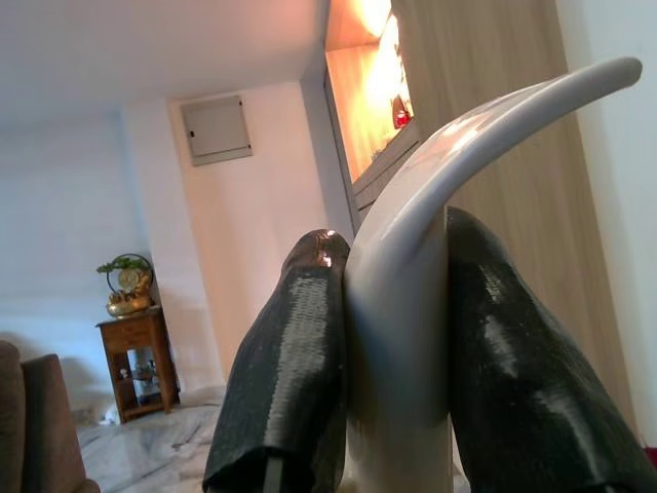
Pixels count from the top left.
Tell me how far into the scene the surface at (387, 477) sits, measured from the camera.

Approximately 7.9 cm.

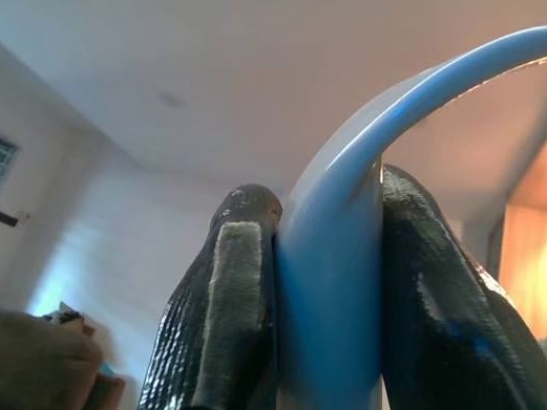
Tell me how far into the scene the surface at (329, 239) sits, measured from the camera.

Approximately 6.7 cm.

